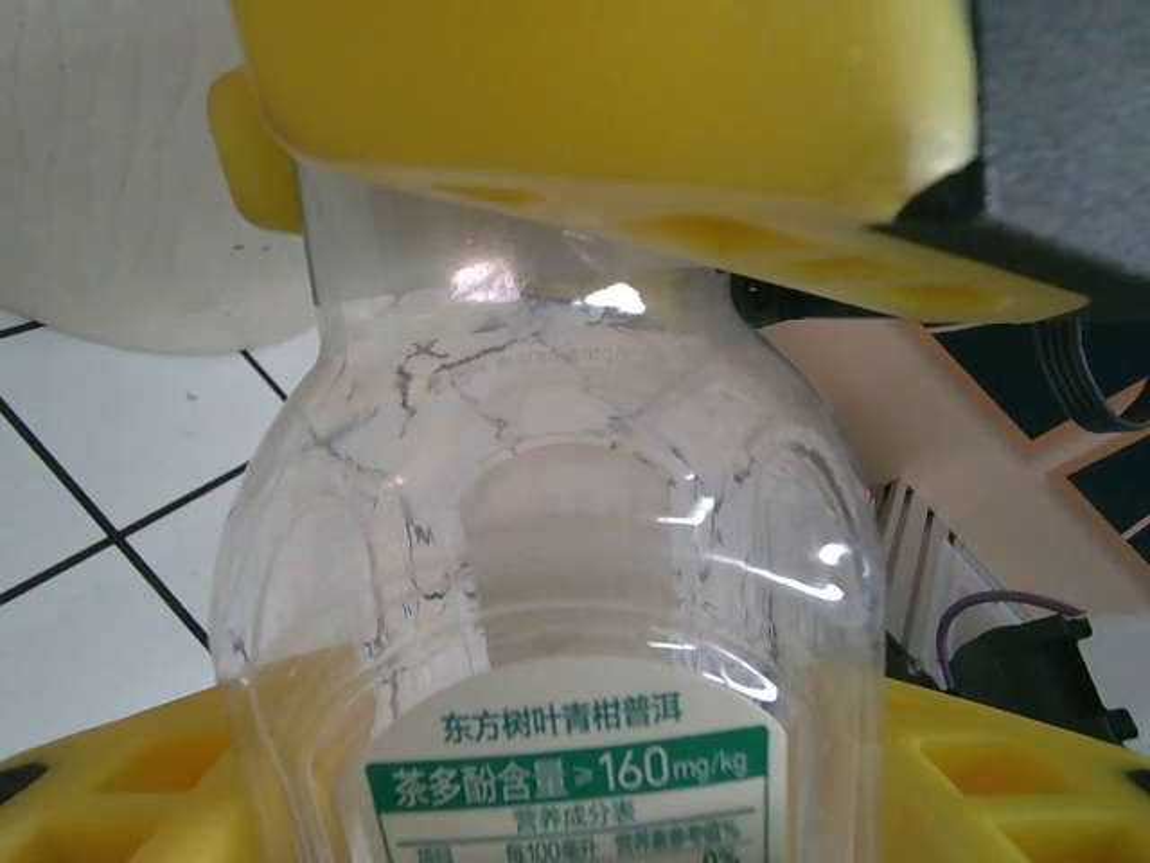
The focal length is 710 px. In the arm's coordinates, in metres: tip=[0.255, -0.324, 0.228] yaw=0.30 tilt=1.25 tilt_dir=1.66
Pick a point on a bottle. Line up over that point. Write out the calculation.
Bottle: at (548, 592)
Spot straight below the gripper: (582, 694)
Offset right in the picture ≈ -0.024 m
Offset up in the picture ≈ -0.006 m (as if seen from straight overhead; perspective puts the point's pixel above the landing spot)
Picture right, in the arm's axes = (cos(yaw), sin(yaw)) = (cos(0.30), sin(0.30)) = (0.955, 0.296)
Picture up, in the arm's axes = (-sin(yaw), cos(yaw)) = (-0.296, 0.955)
Move = offset right × picture right + offset up × picture up = -0.024 × (0.955, 0.296) + (-0.006) × (-0.296, 0.955) = (-0.021, -0.013) m
Goal = tip + move = (0.255, -0.324) + (-0.021, -0.013) = (0.234, -0.337) m
Distance to move = √((-0.021)² + (-0.013)²) = 0.025 m
Lined up to begin with (within 0.02 m)? 0.025 ≥ 0.02, so no
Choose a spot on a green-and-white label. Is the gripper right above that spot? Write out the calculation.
Green-and-white label: at (624, 759)
Spot straight below the gripper: (582, 694)
Offset right in the picture ≈ -0.017 m (as if seen from straight overhead; perspective puts the point's pixel right of the landing spot)
Offset up in the picture ≈ -0.019 m
Picture right, in the arm's axes = (cos(yaw), sin(yaw)) = (cos(0.30), sin(0.30)) = (0.955, 0.296)
Picture up, in the arm's axes = (-sin(yaw), cos(yaw)) = (-0.296, 0.955)
Move = offset right × picture right + offset up × picture up = -0.017 × (0.955, 0.296) + (-0.019) × (-0.296, 0.955) = (-0.011, -0.023) m
Goal = tip + move = (0.255, -0.324) + (-0.011, -0.023) = (0.244, -0.347) m
Distance to move = √((-0.011)² + (-0.023)²) = 0.025 m
Lined up (within 0.02 m)? 0.025 ≥ 0.02, so no
